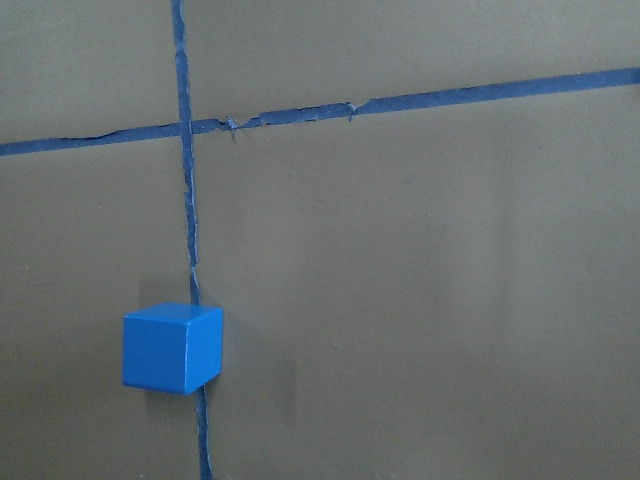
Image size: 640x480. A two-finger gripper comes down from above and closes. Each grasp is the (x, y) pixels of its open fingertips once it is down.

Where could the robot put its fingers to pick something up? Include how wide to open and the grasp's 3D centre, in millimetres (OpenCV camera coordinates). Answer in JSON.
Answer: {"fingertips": [[185, 401], [186, 286]], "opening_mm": 83, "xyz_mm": [-96, 76, 328]}

